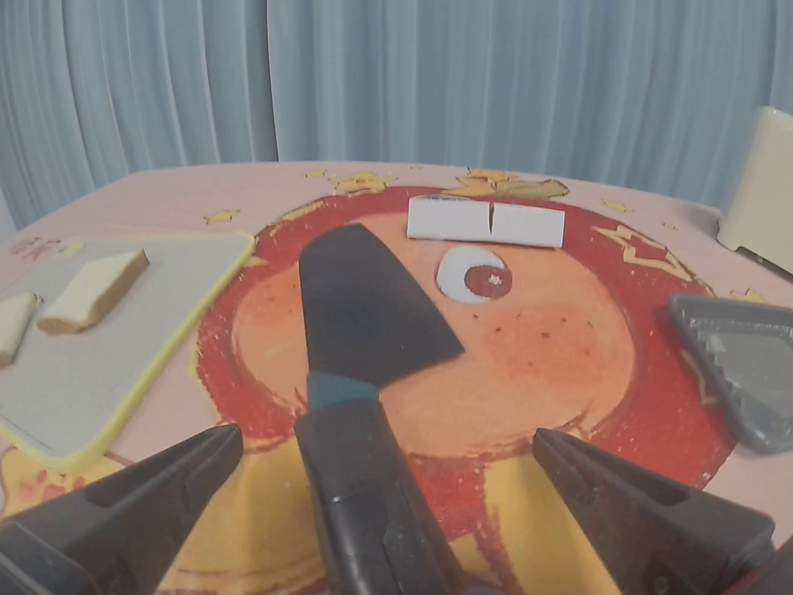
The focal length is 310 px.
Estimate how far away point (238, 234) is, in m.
0.238
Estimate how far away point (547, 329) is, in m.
0.148
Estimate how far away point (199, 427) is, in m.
0.102
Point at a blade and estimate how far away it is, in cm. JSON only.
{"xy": [376, 328], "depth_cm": 15.1}
